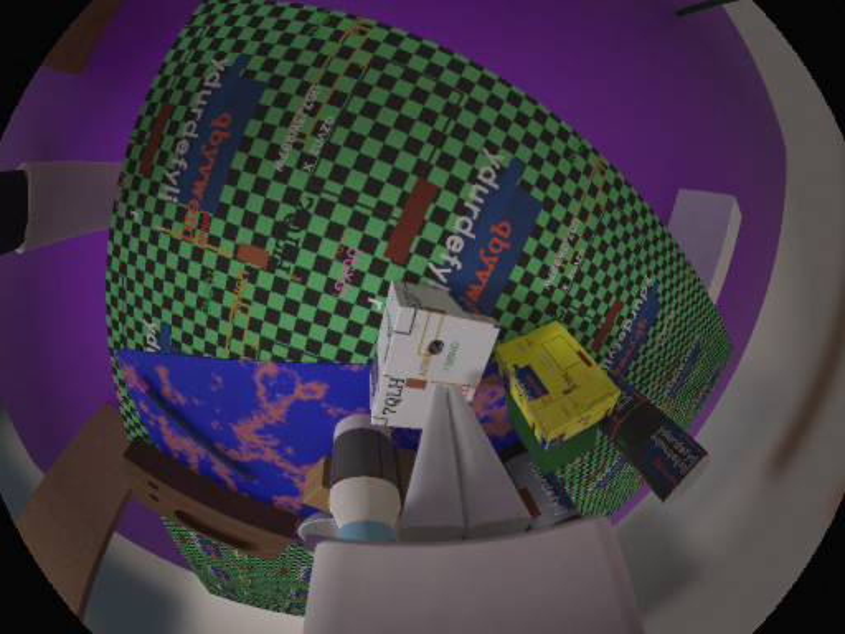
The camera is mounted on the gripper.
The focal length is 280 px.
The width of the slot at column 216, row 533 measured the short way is 2 in.
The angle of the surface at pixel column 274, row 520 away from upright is 0 degrees.
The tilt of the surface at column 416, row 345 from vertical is 90 degrees.
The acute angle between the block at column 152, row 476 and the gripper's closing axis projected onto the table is 35 degrees.
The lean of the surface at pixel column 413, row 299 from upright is 0 degrees.
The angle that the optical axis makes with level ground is 66 degrees.
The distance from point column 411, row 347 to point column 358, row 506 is 4 in.
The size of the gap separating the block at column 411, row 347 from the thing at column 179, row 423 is 6 in.
